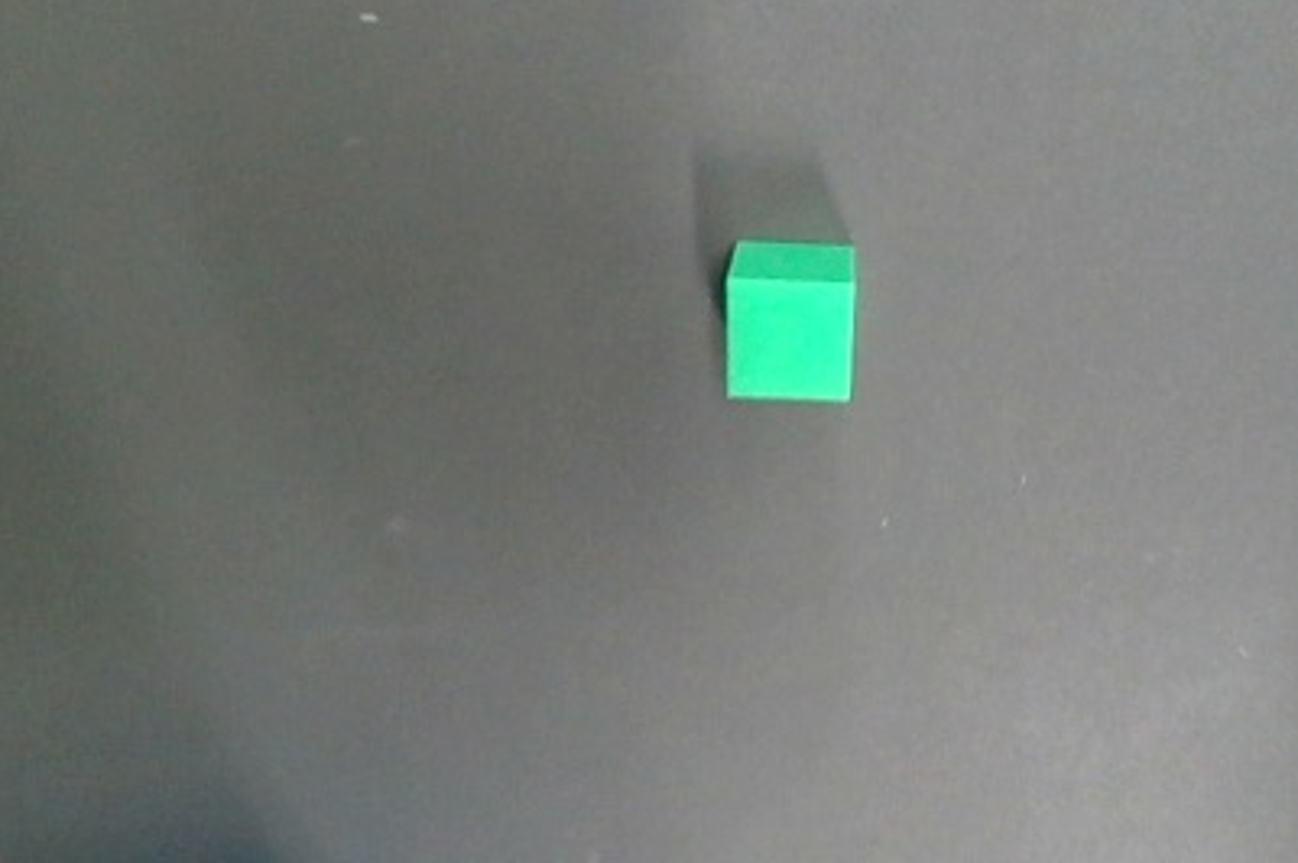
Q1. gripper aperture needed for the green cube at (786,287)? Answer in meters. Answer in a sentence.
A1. The width across the green cube at (786,287) works out to 0.034 m.

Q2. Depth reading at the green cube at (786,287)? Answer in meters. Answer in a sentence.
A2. The scene depth at the green cube at (786,287) is 0.339 m.

